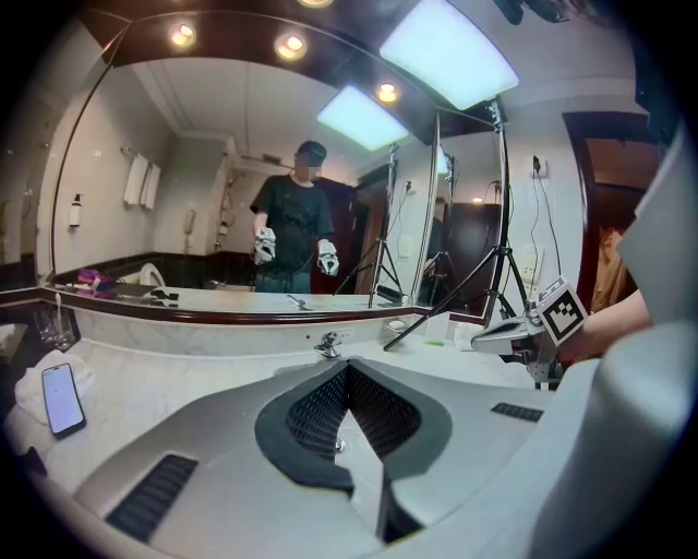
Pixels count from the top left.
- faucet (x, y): [327, 346]
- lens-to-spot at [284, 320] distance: 41.3 cm
